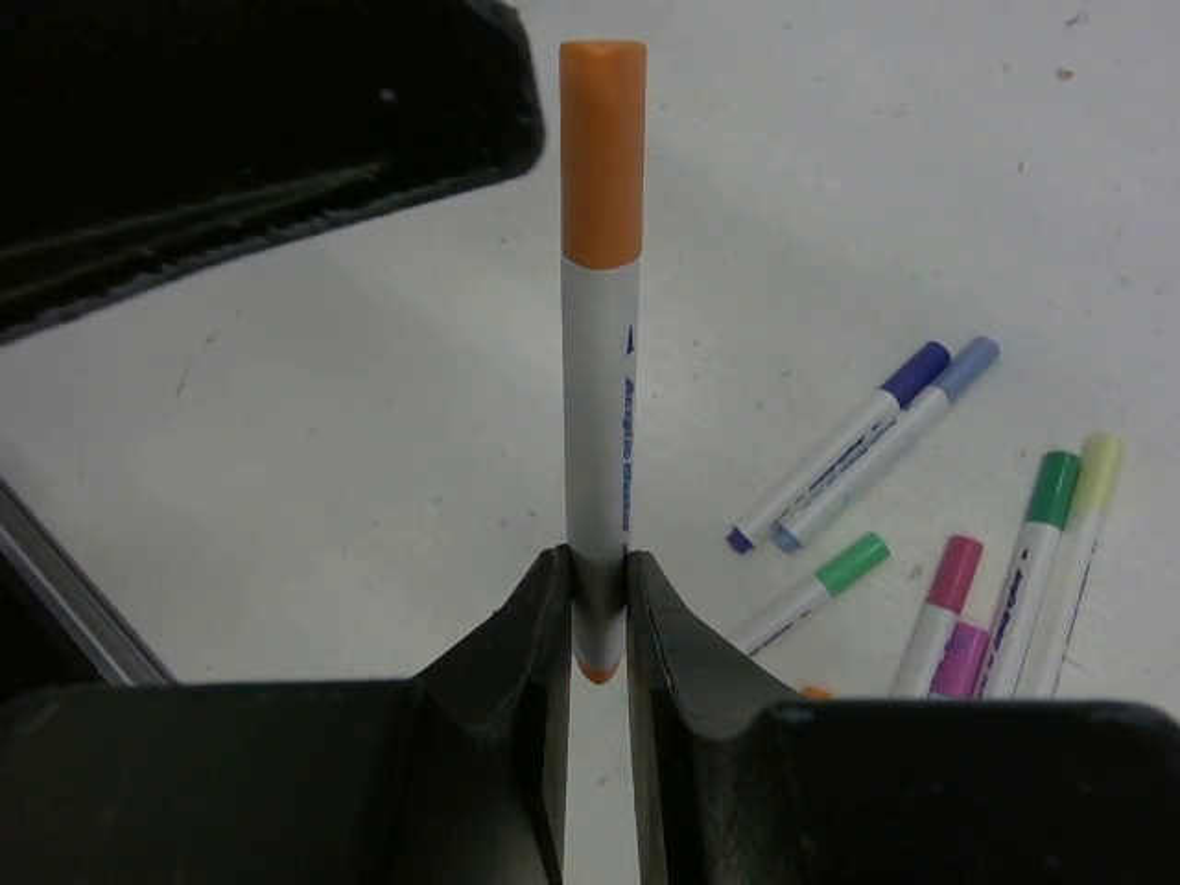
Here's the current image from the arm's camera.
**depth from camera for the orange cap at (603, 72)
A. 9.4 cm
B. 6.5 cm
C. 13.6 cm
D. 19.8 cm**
A

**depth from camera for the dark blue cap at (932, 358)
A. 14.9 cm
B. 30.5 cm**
B

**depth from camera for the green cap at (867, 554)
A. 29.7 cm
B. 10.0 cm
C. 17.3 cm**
A

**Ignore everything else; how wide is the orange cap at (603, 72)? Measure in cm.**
1.1 cm.

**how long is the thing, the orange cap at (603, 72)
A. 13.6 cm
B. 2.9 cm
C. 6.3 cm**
B

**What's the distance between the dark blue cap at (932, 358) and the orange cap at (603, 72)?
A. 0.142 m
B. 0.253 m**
B

